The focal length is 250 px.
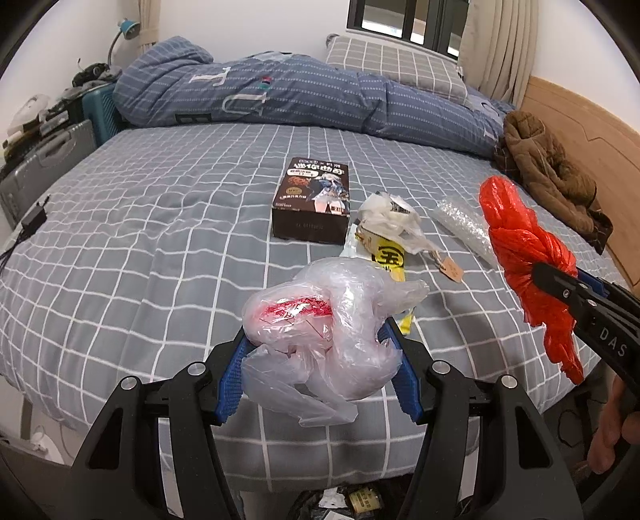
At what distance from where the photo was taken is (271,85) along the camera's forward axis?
0.622m

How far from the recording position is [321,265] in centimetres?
10.2

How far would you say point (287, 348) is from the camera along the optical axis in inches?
3.06

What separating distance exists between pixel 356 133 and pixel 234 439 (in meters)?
0.839

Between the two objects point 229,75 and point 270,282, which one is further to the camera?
point 229,75

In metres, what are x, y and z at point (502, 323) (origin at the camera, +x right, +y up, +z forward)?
(0.219, -0.071, 0.225)

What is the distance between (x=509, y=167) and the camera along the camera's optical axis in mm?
714

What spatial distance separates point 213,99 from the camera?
638 mm

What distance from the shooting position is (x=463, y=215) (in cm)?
32.5

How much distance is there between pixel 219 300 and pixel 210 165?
0.358 m

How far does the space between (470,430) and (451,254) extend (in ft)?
0.774

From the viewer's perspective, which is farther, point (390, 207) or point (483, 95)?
point (483, 95)

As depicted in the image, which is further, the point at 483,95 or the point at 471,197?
the point at 483,95

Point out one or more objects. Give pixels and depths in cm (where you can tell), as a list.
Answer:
- bed (120,248): 24.4 cm
- crinkly clear bag (328,328)

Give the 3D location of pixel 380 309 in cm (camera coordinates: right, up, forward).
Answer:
(2.5, -1.9, 9.5)

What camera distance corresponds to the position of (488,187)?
15.8 cm

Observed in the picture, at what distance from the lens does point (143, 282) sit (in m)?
0.218

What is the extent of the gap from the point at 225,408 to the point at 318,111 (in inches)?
31.82
